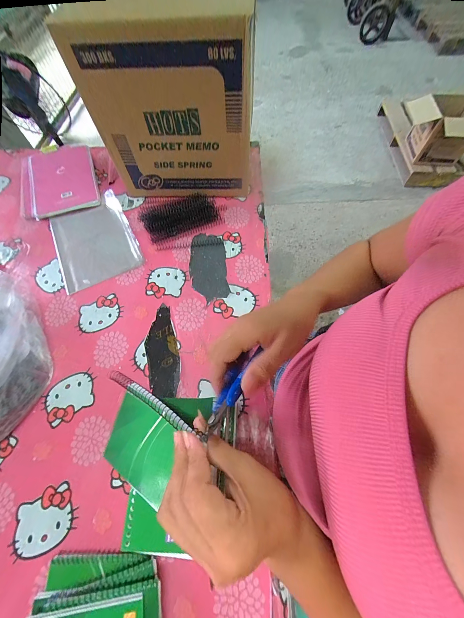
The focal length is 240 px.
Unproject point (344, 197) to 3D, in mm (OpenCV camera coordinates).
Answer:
(854, -846, 1796)

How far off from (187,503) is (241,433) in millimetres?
227

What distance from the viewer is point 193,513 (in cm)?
15.2

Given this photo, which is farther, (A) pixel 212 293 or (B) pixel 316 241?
(B) pixel 316 241

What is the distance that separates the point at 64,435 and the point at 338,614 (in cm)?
40.3

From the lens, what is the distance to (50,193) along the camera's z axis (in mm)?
594

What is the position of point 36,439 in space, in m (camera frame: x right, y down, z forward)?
(-0.313, 0.209, 0.378)

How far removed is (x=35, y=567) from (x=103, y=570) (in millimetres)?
101

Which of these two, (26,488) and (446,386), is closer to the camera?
(446,386)

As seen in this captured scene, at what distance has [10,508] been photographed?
34.6 cm

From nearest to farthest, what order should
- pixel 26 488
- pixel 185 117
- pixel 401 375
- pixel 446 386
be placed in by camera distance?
pixel 446 386, pixel 401 375, pixel 26 488, pixel 185 117

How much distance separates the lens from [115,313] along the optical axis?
1.528ft

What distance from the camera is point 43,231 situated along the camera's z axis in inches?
22.44

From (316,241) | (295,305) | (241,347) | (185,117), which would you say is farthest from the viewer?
(316,241)

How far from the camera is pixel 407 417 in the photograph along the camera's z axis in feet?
0.48

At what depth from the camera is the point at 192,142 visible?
474mm

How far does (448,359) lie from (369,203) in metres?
2.01

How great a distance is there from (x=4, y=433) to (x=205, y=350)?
0.34m

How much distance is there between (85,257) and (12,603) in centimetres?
54.0

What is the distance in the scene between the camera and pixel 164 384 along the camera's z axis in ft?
1.33

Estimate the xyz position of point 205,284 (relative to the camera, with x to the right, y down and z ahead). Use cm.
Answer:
(-5.4, -5.1, 48.7)

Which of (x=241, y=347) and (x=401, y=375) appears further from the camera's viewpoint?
(x=241, y=347)

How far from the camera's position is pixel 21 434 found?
38.1 centimetres
